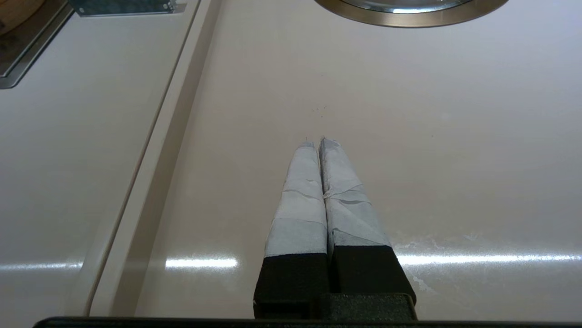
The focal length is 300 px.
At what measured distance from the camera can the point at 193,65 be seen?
341 mm

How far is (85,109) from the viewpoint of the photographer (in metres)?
0.350

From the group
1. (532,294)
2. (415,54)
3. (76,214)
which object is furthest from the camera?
(415,54)

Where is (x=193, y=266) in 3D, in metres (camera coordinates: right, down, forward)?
(-0.075, 0.076, 0.227)

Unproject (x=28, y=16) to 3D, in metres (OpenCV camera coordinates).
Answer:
(-0.437, -0.251, 0.488)

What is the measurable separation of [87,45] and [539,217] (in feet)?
1.891

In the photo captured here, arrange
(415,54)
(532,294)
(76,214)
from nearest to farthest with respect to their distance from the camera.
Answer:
1. (532,294)
2. (76,214)
3. (415,54)

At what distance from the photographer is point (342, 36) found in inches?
14.89

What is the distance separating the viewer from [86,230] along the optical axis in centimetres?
25.6

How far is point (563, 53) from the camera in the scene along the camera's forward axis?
319 millimetres

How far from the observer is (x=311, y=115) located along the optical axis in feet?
1.002

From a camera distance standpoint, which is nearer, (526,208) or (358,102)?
(526,208)

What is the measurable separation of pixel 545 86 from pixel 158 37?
47.8 centimetres

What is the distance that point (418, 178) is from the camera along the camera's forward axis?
254mm

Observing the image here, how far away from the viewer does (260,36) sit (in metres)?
0.393

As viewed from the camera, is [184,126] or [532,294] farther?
[184,126]

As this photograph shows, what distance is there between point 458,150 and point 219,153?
0.731ft

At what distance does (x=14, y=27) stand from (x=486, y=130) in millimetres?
688

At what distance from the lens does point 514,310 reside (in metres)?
0.193

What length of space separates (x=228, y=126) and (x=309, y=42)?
0.537 feet

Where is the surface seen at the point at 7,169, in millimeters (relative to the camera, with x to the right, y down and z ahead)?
(-297, 2, 306)

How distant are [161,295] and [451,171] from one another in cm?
25.6

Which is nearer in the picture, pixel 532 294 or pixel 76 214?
pixel 532 294
